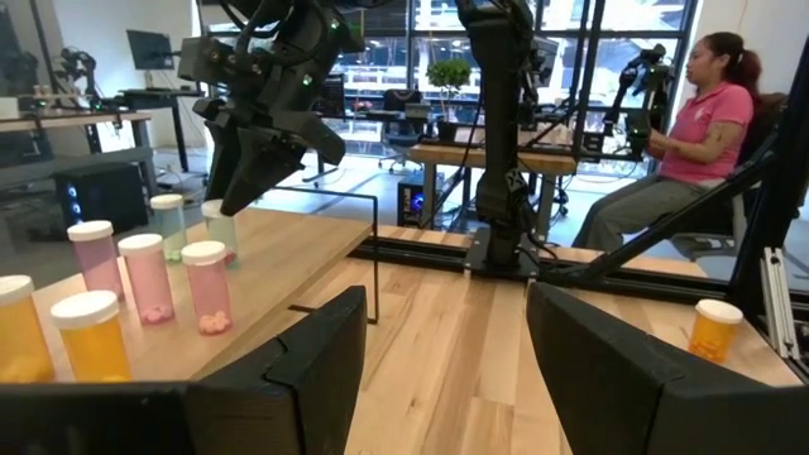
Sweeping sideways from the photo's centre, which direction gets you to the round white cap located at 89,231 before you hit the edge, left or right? left
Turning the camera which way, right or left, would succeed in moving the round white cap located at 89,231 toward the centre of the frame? left
